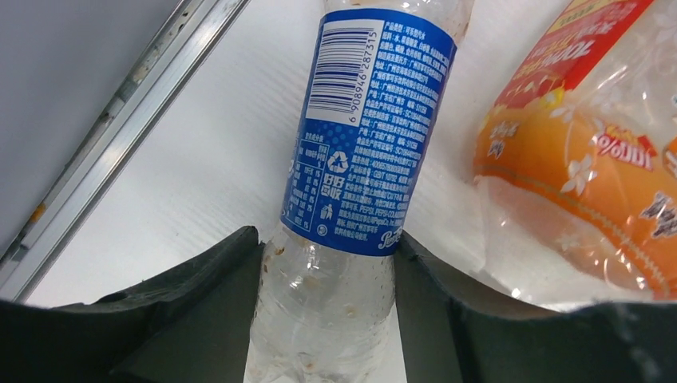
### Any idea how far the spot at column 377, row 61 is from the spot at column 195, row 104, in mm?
102

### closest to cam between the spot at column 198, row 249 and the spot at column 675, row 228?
spot at column 675, row 228

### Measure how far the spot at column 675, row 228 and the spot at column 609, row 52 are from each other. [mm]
61

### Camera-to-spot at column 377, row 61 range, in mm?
105

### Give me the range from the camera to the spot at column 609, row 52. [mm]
109

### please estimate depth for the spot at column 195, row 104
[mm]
167

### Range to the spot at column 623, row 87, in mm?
107

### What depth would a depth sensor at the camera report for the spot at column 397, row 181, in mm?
116

